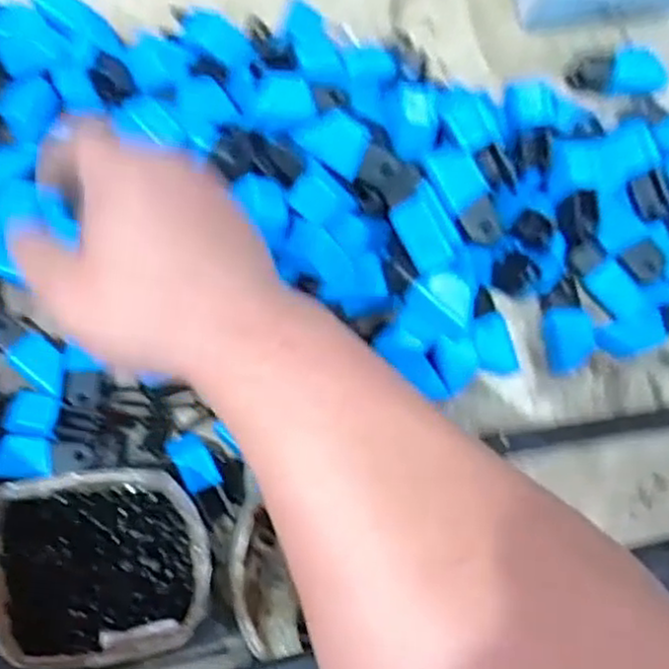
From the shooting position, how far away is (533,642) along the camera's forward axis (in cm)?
21.1

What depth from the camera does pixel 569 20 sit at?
0.80 m

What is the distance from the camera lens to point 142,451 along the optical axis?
0.59 m

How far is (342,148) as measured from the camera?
0.60 meters

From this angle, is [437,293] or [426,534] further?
[437,293]

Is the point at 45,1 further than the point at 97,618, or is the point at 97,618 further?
the point at 45,1

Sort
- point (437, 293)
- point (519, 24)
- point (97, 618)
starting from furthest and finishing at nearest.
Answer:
point (519, 24), point (437, 293), point (97, 618)

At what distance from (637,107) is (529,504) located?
61.3 centimetres

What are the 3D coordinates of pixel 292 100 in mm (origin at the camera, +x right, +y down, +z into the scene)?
(-39, -174, 620)

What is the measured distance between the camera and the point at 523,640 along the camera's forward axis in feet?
0.69

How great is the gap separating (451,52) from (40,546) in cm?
60.1

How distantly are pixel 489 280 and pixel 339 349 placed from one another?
406mm

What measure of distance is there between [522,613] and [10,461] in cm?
45.5

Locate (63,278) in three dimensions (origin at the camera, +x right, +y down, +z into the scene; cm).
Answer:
(-11.0, -2.1, 29.0)

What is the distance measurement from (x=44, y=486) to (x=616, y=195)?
0.52m

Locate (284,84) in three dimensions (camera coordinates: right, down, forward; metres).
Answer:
(-0.046, -0.186, 0.621)

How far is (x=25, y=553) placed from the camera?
20.43 inches

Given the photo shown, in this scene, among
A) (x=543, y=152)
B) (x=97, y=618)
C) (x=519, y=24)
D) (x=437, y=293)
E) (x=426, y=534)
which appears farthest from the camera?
(x=519, y=24)

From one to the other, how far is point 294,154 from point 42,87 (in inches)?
9.06

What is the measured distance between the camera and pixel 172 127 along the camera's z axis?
1.964ft

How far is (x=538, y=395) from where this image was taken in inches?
26.84

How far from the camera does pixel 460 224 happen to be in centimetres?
62.0

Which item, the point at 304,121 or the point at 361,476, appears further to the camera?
the point at 304,121
